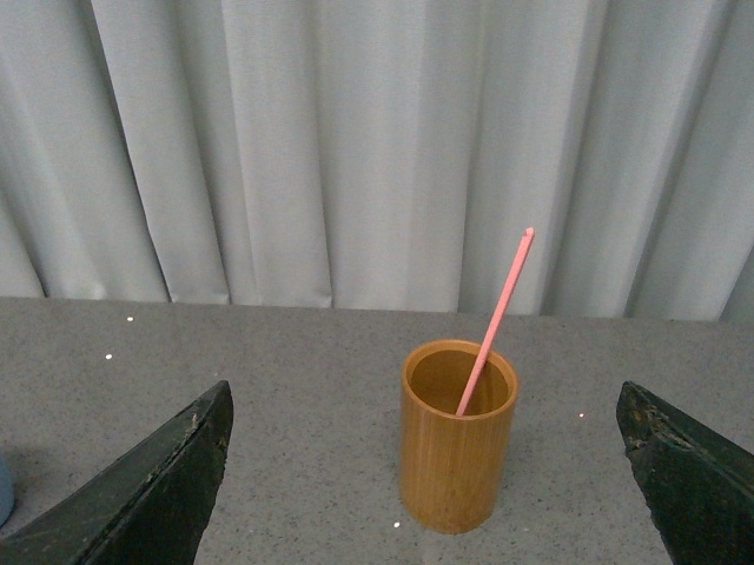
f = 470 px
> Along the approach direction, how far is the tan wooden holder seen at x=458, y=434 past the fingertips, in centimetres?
The tan wooden holder seen at x=458, y=434: 14.0 cm.
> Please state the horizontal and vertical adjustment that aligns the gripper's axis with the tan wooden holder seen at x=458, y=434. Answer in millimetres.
You'd move 44 mm right and 165 mm down.
